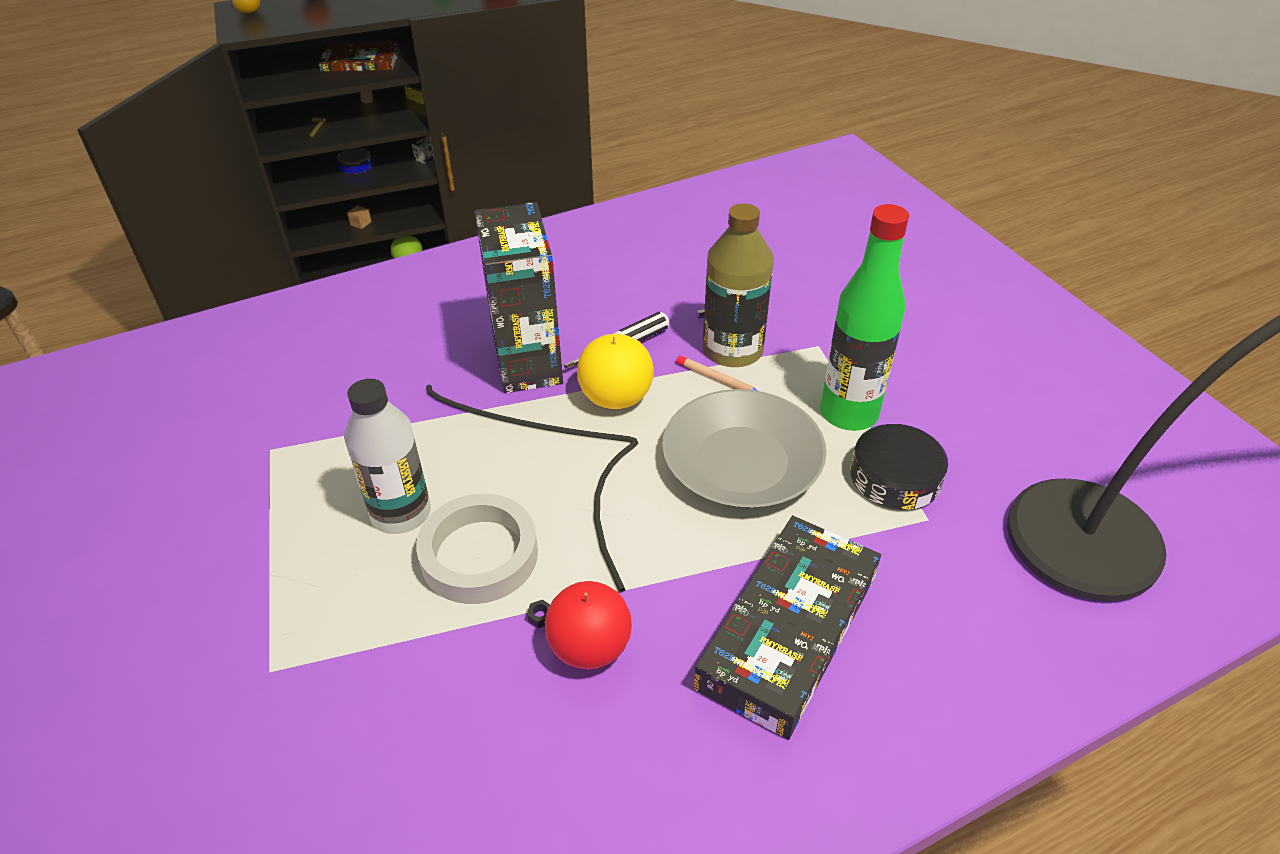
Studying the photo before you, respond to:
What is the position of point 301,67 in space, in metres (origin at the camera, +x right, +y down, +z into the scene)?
(-0.819, -0.870, 2.290)

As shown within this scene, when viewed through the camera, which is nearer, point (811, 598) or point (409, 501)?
point (811, 598)

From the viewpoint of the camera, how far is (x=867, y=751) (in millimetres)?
706

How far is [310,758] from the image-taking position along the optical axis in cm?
70.5

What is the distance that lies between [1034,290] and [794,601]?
56.8cm

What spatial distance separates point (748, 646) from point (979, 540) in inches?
10.14

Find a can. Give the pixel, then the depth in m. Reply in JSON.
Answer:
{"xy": [898, 466], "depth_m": 0.861}

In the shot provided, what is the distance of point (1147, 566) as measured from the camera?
2.631 ft

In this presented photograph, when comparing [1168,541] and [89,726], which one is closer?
[89,726]

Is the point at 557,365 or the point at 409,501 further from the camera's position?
the point at 557,365

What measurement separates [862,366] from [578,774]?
1.454ft

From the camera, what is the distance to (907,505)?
2.822 ft

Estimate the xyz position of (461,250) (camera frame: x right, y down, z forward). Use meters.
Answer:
(-0.220, -0.218, 1.168)

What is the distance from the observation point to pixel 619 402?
933 millimetres

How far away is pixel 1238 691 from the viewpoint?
67.67 inches

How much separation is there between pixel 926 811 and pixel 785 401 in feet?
1.326

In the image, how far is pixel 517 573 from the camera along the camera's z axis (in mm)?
798

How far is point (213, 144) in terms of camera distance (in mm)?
2113
